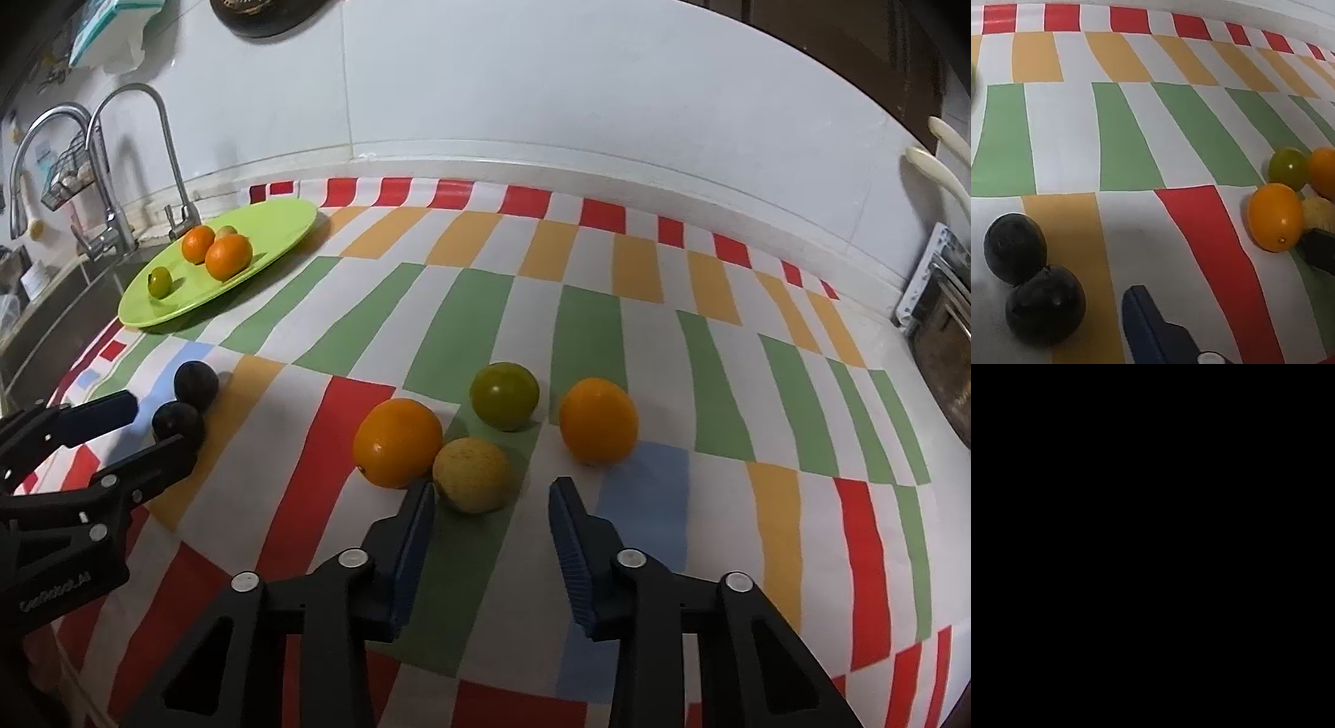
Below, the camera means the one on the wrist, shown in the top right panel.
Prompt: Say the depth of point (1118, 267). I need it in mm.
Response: Maybe 153 mm.

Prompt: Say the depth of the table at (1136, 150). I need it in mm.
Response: Maybe 214 mm.

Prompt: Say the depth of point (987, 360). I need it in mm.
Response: Maybe 108 mm.

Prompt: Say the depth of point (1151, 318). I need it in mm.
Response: Maybe 95 mm.

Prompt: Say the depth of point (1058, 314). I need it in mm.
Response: Maybe 111 mm.

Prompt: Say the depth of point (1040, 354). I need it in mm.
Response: Maybe 117 mm.

